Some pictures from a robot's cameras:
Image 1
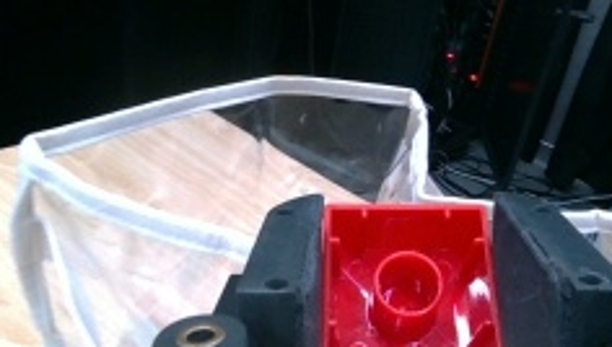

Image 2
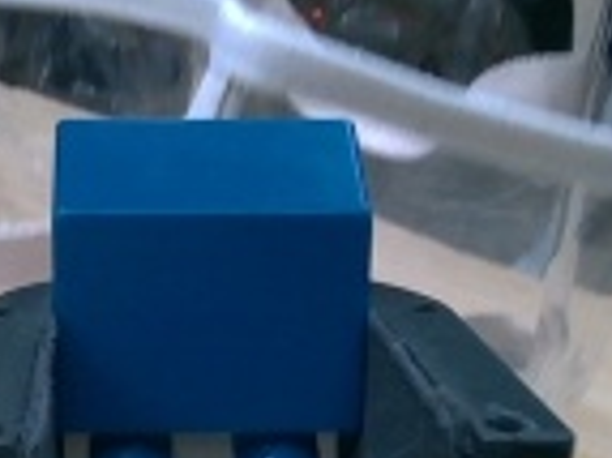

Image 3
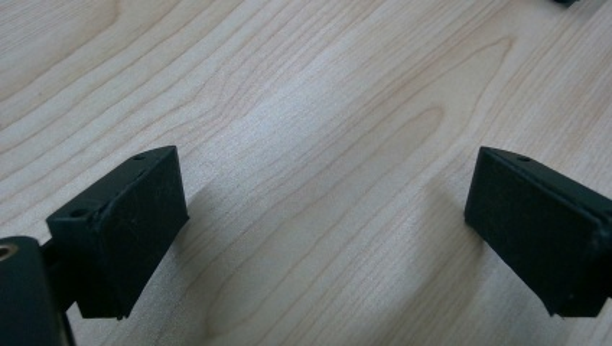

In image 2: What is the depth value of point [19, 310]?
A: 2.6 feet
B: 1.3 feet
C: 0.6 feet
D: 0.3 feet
D

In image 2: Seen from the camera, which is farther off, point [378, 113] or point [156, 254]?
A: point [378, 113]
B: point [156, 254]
A

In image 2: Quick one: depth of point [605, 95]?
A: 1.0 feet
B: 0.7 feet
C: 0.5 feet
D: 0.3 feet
A

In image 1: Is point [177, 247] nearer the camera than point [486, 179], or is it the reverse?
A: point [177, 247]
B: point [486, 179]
A

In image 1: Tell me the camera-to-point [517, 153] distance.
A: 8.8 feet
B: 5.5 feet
B

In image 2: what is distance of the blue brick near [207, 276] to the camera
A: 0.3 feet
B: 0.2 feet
A

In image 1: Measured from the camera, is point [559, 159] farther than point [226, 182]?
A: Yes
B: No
A

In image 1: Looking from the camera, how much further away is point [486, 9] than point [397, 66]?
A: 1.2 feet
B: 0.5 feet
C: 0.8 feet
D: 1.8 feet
A

